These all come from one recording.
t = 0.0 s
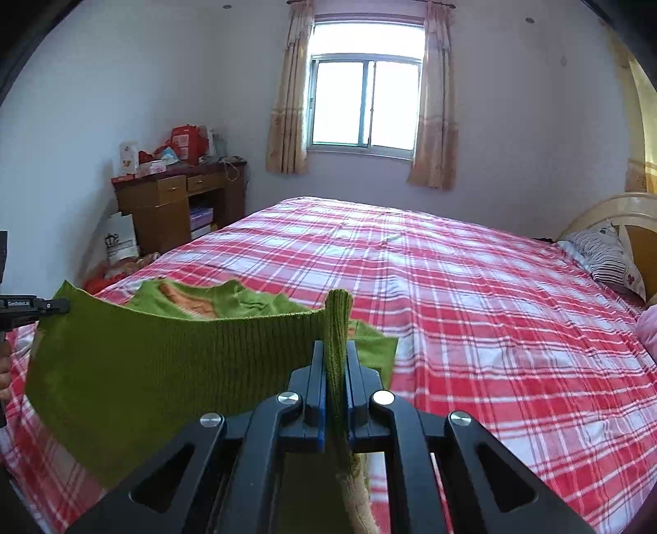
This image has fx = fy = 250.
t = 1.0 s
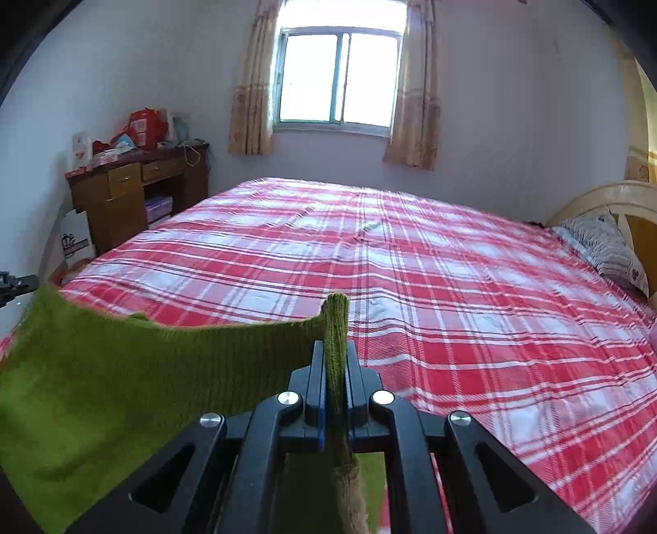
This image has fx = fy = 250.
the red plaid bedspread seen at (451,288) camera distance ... 38.5 cm
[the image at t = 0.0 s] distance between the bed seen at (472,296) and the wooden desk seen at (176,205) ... 178.4 cm
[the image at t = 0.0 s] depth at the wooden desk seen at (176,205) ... 146.4 cm
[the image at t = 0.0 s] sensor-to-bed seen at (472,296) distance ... 47.4 cm
